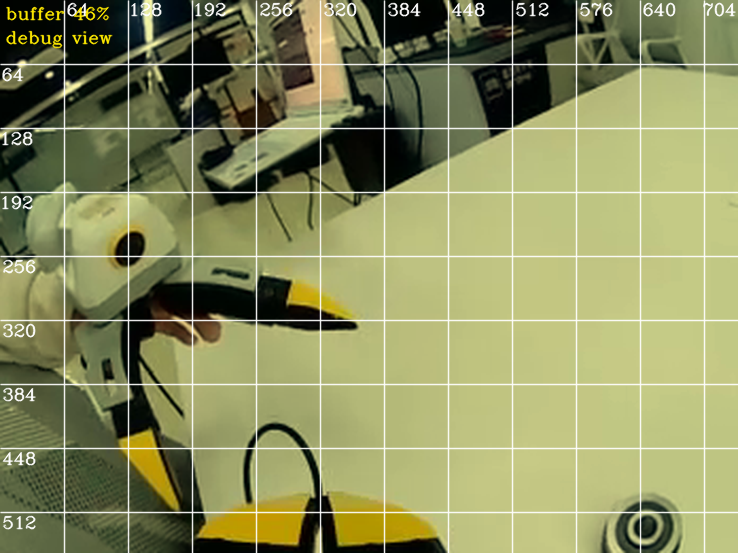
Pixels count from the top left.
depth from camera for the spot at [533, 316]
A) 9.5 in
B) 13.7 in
B
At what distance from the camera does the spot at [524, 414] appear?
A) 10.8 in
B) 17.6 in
A
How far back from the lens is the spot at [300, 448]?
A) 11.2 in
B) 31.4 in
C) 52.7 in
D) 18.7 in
A
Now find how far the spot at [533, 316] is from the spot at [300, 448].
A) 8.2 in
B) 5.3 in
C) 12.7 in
A
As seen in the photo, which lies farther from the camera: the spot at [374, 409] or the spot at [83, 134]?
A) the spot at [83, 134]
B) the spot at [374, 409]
A
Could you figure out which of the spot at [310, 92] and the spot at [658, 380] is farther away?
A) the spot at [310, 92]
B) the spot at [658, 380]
A
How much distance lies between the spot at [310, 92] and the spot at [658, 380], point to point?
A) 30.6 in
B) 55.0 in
A
